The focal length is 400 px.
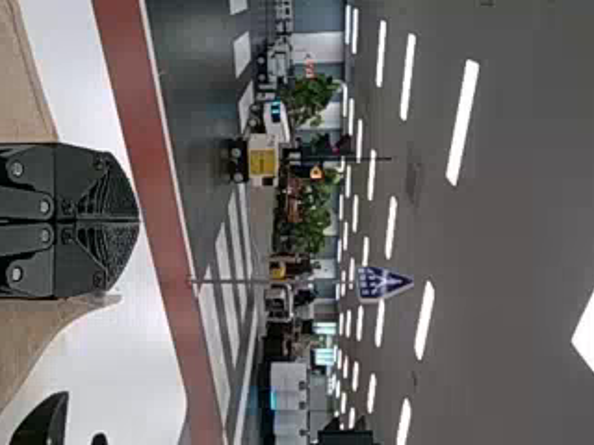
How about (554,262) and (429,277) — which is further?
(429,277)

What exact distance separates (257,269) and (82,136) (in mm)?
7895

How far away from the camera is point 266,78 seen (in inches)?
364.65

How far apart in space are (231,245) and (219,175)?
1.155m

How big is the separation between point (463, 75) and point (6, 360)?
180.88 inches

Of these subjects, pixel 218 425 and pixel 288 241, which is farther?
pixel 288 241

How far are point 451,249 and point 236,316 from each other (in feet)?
10.799

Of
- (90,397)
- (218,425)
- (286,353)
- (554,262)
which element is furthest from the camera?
(286,353)

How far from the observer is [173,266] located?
3.305 metres

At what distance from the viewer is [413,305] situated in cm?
616.6

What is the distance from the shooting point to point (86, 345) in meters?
0.504

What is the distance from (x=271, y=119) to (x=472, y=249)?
4699mm

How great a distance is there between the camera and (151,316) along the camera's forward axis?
2.338 ft

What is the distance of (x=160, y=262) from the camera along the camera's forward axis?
3009mm

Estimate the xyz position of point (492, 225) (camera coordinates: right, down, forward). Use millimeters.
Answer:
(1696, 24, 3586)

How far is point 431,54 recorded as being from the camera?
521.9cm

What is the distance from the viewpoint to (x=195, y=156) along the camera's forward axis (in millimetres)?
4023

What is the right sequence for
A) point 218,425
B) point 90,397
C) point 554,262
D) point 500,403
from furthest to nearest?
point 218,425
point 500,403
point 554,262
point 90,397

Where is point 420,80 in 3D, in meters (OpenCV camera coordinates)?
(1.722, -1.993, 5.720)

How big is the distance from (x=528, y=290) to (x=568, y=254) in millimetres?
563

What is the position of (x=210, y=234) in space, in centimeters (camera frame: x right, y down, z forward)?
(-100.7, 14.0, 463.1)

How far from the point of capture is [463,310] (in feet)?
14.129

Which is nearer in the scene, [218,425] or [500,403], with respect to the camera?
[500,403]
